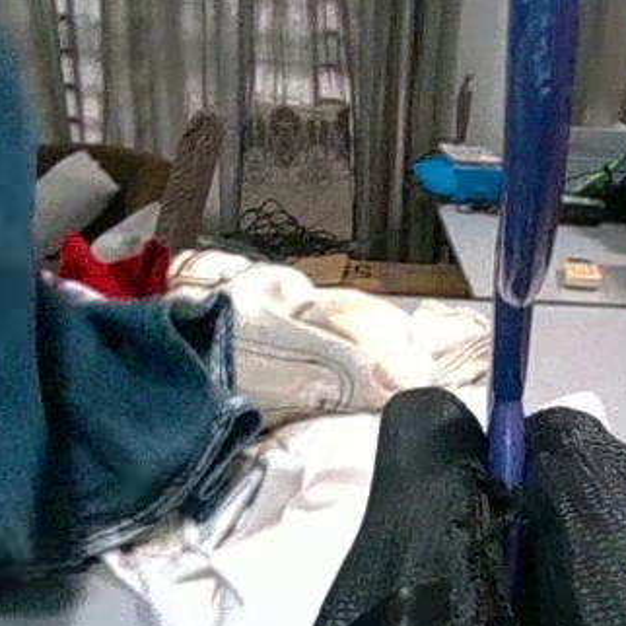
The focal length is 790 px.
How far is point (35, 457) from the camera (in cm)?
33.9
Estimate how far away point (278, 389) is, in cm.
45.6
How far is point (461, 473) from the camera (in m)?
0.079
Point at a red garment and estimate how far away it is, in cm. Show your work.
Position in the image: (140, 275)
Edges: (61, 265), (168, 271)
Apparent size = sqrt((168 - 61)**2 + (271 - 265)**2) = 107 px
Actual size ~ 6.9 cm
Depth = focal length * actual size / apparent size = 790 * 6.9 / 107 = 50.9 cm
